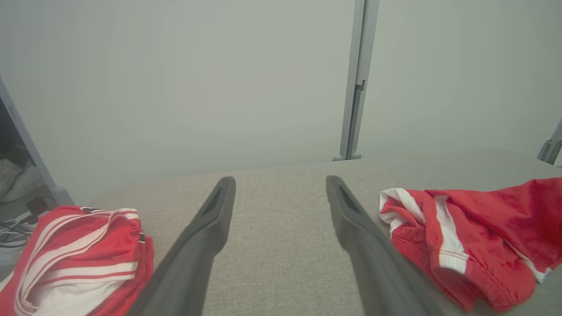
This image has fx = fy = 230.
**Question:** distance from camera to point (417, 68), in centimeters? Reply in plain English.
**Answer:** The estimated depth of point (417, 68) from the camera is 76.0 centimeters.

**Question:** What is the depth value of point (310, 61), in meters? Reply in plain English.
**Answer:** The camera is separated from point (310, 61) by 0.696 meters.

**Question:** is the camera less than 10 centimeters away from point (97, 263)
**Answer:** no

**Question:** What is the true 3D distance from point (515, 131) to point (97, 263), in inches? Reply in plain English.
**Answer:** Measured in 3D, the distance from point (515, 131) to point (97, 263) is 55.7 inches.

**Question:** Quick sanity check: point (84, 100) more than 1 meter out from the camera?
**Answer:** no

